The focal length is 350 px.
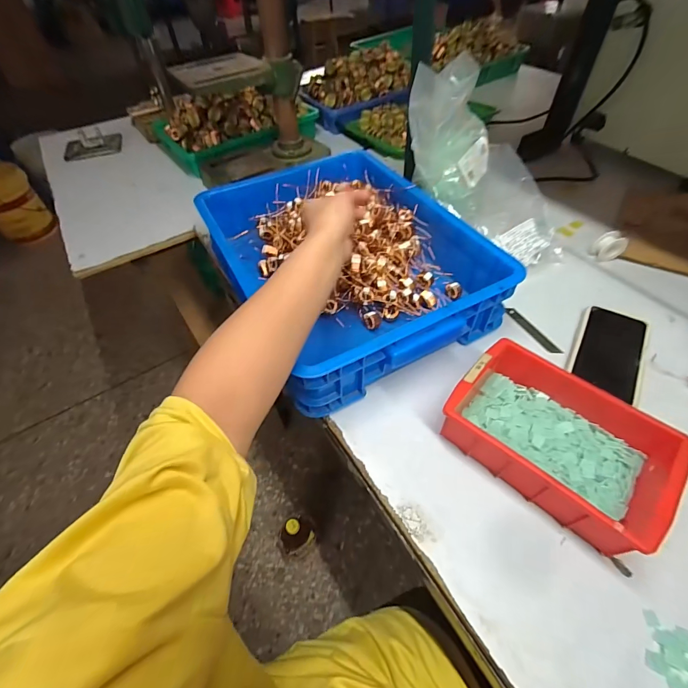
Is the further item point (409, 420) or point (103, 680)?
point (409, 420)

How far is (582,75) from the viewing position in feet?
2.430

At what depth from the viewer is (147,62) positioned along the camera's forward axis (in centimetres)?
85.0

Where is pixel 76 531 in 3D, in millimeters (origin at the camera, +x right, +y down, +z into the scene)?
(-140, 98, 182)

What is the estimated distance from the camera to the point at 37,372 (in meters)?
1.363

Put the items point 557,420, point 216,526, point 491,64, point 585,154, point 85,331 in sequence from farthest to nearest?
1. point 85,331
2. point 491,64
3. point 585,154
4. point 557,420
5. point 216,526

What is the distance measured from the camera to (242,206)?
0.623 metres

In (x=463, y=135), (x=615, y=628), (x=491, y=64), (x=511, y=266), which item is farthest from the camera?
(x=491, y=64)

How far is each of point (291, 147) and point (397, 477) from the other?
2.418 feet

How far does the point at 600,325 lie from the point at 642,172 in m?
0.479

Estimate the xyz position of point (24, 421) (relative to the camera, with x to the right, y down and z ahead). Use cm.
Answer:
(-117.7, 28.9, 129.0)

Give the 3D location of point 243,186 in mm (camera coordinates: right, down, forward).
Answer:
(-173, -270, 611)

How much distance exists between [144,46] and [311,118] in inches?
16.02

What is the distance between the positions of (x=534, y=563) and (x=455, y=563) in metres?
0.073

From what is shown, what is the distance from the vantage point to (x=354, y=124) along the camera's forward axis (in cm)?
91.4

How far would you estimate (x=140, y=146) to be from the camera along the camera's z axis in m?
0.959

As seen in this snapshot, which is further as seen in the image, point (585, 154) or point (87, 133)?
point (87, 133)

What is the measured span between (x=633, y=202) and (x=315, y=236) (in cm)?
69.8

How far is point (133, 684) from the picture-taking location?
13.9 centimetres

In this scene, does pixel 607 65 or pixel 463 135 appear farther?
pixel 607 65

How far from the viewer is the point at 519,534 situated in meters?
0.344

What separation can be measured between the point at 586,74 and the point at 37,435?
6.035ft

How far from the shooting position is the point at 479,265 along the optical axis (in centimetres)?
50.3
